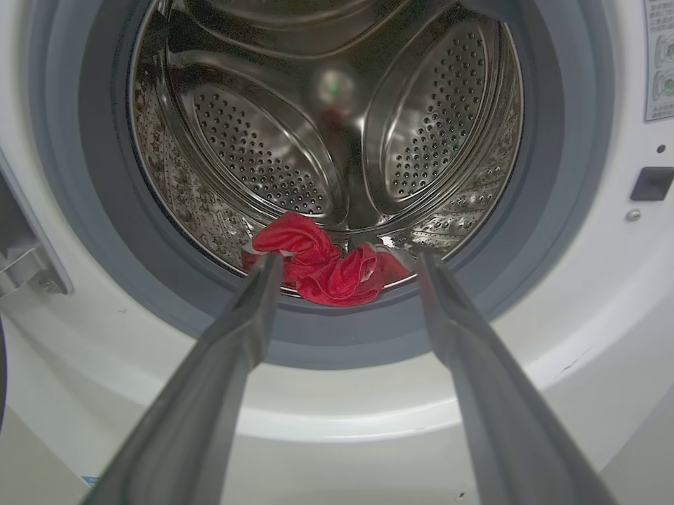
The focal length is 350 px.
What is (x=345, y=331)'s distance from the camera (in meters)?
0.312

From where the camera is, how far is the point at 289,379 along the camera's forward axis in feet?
1.043

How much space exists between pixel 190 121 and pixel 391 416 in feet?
1.777

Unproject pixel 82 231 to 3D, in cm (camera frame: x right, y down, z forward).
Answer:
(-17.0, -1.4, 23.4)

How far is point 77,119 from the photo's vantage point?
19.6cm

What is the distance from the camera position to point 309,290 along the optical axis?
0.363 meters

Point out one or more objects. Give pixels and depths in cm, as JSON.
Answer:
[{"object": "steel drum", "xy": [330, 141], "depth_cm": 58.0}]

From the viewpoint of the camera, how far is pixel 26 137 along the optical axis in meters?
0.201

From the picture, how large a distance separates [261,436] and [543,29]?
380 millimetres

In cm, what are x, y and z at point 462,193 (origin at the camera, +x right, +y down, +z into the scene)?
(21.4, -10.0, 57.9)

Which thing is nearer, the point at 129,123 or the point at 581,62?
the point at 581,62

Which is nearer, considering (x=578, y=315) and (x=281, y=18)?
(x=578, y=315)

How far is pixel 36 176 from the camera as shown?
0.214m

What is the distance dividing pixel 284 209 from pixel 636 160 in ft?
1.772

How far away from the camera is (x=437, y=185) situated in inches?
24.28

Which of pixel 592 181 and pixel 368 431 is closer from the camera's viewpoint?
pixel 592 181

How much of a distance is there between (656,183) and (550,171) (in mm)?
67

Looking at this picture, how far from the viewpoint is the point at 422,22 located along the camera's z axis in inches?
18.76
